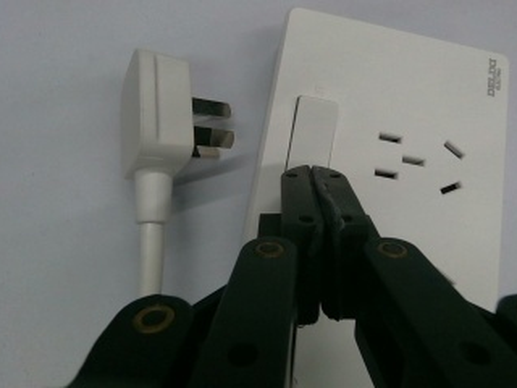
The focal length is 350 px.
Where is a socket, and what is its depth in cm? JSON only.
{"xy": [390, 102], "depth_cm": 12.1}
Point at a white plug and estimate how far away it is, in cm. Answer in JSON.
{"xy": [163, 139], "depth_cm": 10.1}
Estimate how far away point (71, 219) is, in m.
0.126
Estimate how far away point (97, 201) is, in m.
0.128
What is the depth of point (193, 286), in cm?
12.8
